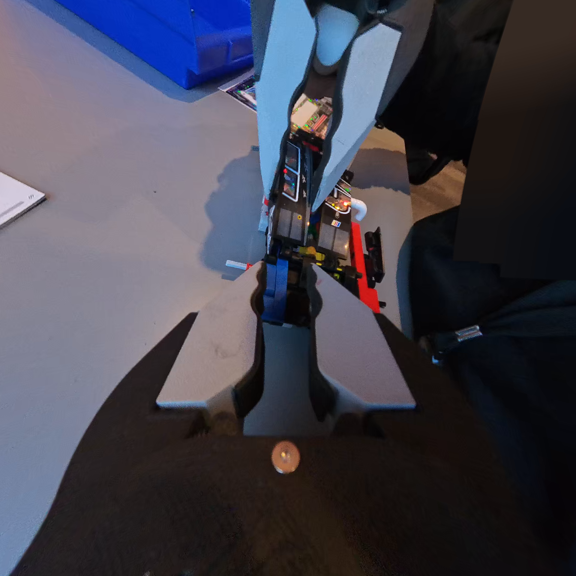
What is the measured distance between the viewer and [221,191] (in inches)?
9.44

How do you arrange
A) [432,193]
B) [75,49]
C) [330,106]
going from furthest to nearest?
[432,193]
[330,106]
[75,49]

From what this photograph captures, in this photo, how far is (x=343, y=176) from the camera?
0.643 ft

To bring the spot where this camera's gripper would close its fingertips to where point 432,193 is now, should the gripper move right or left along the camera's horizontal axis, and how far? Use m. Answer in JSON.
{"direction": "right", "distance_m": 1.182}

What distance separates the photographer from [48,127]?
0.666 feet

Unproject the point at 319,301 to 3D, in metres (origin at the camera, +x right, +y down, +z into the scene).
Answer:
(0.013, 0.006, 0.102)

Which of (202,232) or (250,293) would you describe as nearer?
(250,293)

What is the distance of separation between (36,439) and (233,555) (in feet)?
0.49

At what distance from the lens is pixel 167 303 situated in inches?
6.85

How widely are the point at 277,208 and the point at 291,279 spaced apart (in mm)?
47

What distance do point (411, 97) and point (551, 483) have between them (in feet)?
1.09

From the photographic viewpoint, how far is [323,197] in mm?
166

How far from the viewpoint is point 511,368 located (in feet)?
0.55

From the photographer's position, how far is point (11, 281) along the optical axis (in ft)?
0.48

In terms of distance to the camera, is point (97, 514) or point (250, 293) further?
point (250, 293)

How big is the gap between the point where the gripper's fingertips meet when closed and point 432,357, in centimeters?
15.6

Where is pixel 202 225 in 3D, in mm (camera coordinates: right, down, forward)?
(-75, -55, 214)

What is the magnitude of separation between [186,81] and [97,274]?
261 mm

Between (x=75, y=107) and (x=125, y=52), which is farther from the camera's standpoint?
(x=125, y=52)

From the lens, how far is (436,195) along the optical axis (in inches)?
77.77

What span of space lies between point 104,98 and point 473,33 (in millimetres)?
945

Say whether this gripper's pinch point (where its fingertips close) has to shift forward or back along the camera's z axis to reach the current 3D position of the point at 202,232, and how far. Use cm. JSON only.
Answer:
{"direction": "forward", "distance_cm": 5.9}

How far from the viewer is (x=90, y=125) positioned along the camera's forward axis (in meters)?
0.22

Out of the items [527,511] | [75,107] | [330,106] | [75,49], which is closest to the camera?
[527,511]

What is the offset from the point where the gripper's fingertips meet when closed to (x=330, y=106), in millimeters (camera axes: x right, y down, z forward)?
(72, -293, 257)

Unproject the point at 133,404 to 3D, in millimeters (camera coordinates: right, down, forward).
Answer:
(-40, 30, 63)

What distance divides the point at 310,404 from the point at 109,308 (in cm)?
15.4
